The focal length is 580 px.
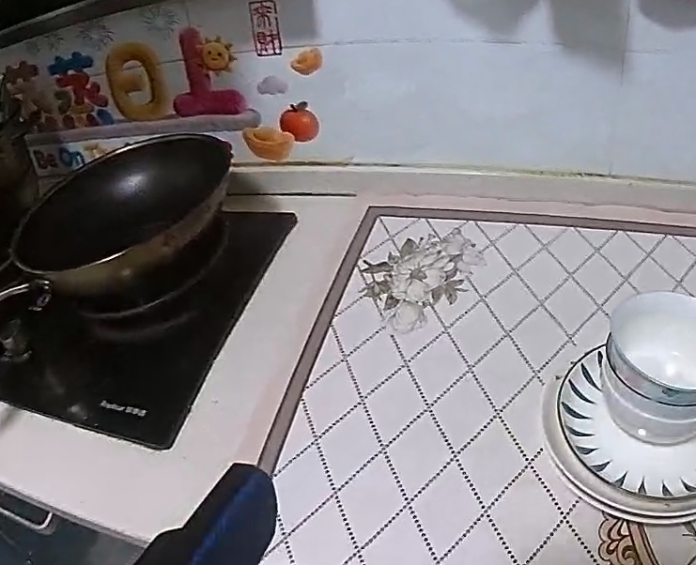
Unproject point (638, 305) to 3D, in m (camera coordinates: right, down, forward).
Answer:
(0.242, 0.019, 0.440)

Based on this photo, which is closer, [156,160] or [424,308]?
[424,308]

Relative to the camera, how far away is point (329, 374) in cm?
60.7

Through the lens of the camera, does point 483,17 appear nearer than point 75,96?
Yes

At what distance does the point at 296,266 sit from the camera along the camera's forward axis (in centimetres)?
75.9

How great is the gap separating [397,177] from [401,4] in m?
0.256

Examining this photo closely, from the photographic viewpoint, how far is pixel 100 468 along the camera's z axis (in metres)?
0.564

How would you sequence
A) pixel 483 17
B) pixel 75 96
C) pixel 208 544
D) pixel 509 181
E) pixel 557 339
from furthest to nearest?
pixel 75 96
pixel 509 181
pixel 483 17
pixel 557 339
pixel 208 544

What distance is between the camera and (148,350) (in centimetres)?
67.8

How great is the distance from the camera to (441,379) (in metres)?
0.571

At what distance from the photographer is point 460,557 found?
0.425m

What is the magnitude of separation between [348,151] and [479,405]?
45.0 cm

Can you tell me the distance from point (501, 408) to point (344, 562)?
0.691 feet

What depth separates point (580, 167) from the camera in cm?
73.4

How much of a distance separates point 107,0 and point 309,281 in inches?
18.91

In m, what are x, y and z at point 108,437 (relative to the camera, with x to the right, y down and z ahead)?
(-0.278, 0.165, 0.594)

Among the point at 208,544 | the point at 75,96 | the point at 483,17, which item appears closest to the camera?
the point at 208,544

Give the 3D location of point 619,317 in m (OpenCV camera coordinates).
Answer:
(0.219, 0.029, 0.431)

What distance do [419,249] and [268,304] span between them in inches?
8.09

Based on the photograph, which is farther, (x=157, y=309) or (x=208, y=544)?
(x=157, y=309)

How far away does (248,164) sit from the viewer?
0.907m

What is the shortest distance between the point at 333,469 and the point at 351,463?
0.018m

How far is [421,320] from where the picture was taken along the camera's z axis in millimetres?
642
